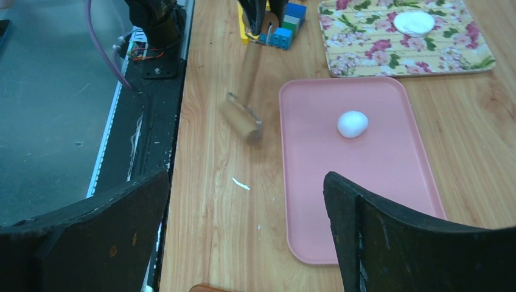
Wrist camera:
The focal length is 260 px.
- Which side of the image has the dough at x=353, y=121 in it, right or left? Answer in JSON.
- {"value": "right"}
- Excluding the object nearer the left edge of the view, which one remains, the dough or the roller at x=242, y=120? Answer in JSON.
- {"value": "the dough"}
